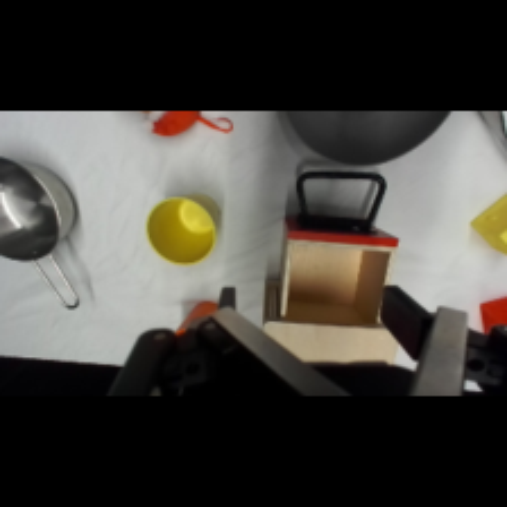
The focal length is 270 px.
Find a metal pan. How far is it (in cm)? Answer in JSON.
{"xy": [354, 139], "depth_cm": 32.3}
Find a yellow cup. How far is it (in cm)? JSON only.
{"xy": [182, 231], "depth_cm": 38.0}
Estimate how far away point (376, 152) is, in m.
0.302
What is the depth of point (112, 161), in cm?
36.5
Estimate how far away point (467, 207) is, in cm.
36.0
